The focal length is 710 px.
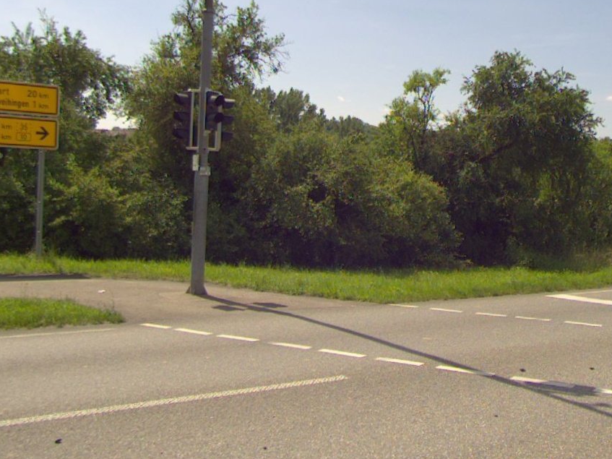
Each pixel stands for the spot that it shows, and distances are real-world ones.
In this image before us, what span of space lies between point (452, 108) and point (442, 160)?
88.3 inches

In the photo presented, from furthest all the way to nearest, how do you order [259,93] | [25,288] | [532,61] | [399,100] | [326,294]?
[399,100]
[532,61]
[259,93]
[326,294]
[25,288]

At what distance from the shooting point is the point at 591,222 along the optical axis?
2931 centimetres

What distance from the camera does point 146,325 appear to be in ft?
28.6

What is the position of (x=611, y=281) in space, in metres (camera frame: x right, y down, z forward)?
(6.14, 1.01, 13.94)

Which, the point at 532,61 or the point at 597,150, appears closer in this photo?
the point at 532,61

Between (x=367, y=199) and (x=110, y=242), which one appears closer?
(x=110, y=242)

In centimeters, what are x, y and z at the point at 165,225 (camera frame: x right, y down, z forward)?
(-377, -12, 1955)

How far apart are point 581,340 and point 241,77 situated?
15072 mm

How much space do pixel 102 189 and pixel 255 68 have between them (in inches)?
217

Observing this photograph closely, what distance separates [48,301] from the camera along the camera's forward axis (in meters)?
5.78

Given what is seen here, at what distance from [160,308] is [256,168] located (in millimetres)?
11459

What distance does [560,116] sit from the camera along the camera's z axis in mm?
25521

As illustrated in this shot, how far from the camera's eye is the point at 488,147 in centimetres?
2654

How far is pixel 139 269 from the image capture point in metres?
14.0

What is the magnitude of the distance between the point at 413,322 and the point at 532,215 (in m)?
17.5

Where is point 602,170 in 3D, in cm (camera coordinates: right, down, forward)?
(1251, -239, 2921)

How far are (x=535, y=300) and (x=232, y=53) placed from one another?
12.6m

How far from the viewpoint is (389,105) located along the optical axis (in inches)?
973

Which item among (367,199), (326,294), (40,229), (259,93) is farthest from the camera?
(259,93)

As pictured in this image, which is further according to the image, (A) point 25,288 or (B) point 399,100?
(B) point 399,100

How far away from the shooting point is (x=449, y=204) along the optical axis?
25.5m

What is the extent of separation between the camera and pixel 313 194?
2187 centimetres
